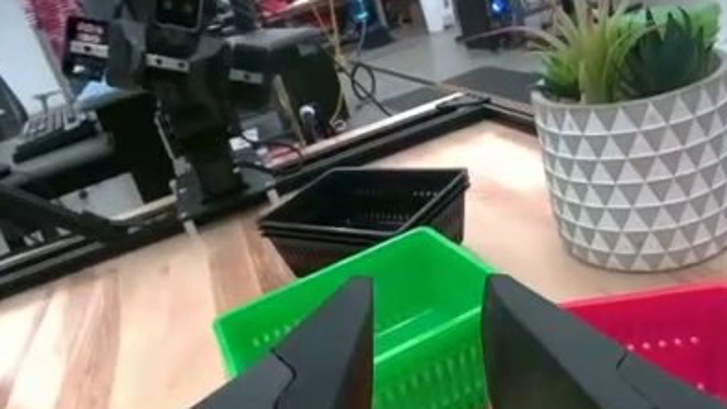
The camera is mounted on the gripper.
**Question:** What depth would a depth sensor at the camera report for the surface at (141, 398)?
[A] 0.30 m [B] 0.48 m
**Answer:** B

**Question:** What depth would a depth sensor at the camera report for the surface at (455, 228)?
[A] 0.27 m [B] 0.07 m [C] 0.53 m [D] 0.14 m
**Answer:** C

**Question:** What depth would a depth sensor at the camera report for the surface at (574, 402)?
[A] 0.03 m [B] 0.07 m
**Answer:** B

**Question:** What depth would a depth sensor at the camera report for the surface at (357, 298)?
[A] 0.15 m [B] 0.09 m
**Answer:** B

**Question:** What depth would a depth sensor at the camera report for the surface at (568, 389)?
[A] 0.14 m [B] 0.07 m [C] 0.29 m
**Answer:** B

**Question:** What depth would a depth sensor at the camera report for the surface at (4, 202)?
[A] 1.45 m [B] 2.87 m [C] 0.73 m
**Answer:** C

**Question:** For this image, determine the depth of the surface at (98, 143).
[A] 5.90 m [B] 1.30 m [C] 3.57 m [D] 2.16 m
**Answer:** B

